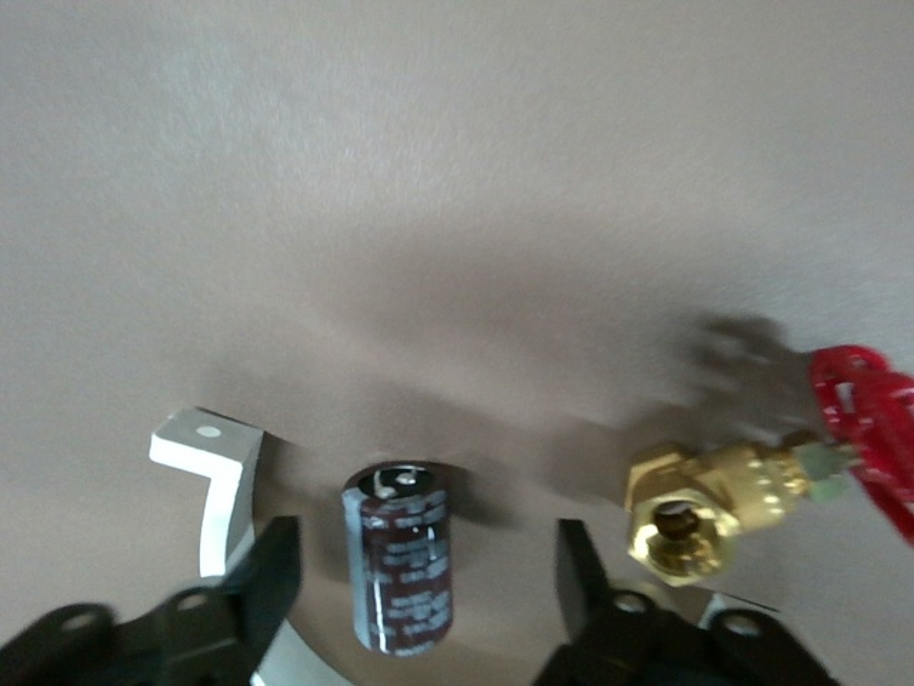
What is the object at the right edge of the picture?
It is a brass valve with a red handle.
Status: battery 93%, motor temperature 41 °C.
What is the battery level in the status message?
The battery level is 93%.
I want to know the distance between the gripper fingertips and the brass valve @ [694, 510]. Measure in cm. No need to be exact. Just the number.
8
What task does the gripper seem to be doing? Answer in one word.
Grasping
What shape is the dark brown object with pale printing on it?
It is a cylinder.
